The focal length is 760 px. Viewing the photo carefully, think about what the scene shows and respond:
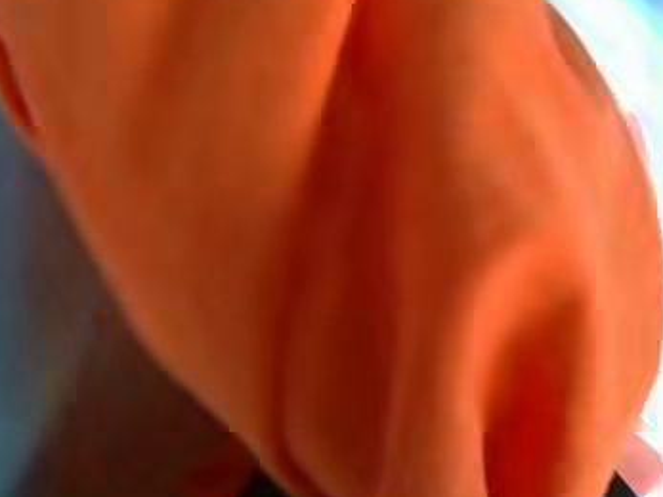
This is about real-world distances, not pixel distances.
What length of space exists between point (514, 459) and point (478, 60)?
0.103 feet

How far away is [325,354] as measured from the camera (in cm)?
6.0

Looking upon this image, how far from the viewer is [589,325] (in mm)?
57

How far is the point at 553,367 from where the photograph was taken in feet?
0.188

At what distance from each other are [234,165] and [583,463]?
0.117 ft

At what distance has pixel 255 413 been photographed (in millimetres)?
63

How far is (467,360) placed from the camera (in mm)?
54

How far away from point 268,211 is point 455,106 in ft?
0.054

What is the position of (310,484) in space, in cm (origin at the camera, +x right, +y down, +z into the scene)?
(-0.2, 1.9, 6.2)

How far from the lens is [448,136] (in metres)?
0.057

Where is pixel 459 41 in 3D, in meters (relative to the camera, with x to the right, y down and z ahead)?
(0.010, -0.016, 0.060)

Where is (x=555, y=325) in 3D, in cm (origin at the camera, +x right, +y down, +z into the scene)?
(1.7, 0.6, 5.7)

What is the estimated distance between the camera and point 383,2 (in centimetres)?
6.2

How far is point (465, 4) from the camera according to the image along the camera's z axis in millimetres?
62

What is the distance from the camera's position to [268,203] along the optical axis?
0.197 feet
